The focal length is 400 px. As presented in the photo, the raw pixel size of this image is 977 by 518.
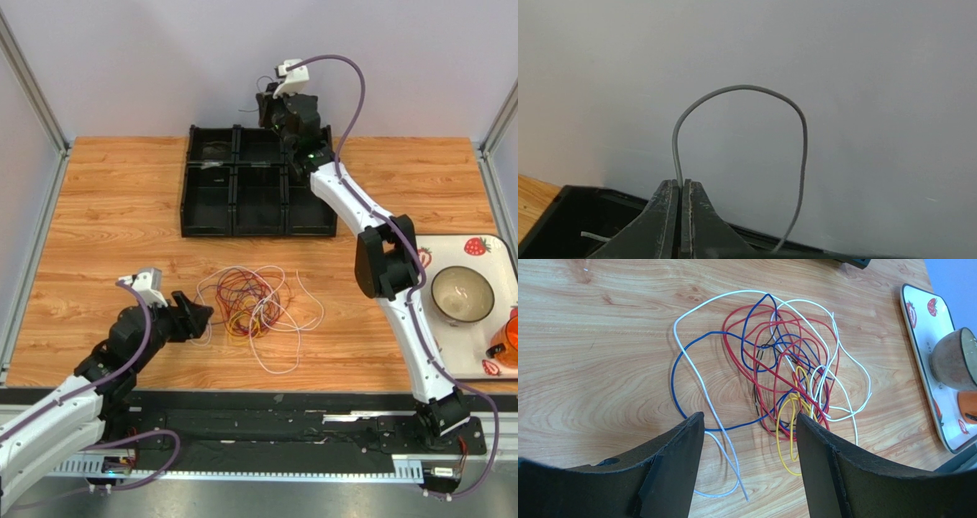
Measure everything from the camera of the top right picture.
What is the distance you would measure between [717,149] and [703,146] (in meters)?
0.011

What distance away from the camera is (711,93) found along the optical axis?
0.842 ft

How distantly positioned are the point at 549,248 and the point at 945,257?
30.7 cm

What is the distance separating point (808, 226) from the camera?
329 millimetres

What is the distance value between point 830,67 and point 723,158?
117 millimetres

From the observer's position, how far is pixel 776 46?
21.8 centimetres

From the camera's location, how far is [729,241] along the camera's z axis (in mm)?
88

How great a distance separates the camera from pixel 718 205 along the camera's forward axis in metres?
0.352

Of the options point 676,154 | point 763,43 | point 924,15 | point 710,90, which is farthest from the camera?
point 676,154

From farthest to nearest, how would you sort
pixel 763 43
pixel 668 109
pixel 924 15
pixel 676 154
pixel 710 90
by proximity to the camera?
pixel 676 154 → pixel 668 109 → pixel 710 90 → pixel 763 43 → pixel 924 15

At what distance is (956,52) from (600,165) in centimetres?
30.2

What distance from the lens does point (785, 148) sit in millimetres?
273

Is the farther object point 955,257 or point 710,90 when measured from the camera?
point 955,257

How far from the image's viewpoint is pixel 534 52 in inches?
11.20

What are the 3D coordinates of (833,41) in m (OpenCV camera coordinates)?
(0.041, -0.043, 0.207)

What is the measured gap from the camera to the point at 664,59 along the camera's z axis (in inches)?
9.82

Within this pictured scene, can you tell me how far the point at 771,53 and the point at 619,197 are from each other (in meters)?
0.235

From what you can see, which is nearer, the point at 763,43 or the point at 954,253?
the point at 763,43

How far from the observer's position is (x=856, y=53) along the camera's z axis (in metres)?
0.208

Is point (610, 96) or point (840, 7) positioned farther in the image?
point (610, 96)

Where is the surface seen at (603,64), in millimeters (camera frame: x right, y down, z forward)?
(-101, -45, 271)

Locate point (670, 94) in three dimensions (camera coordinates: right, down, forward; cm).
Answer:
(-5.3, -2.4, 27.1)

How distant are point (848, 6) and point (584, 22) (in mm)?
160
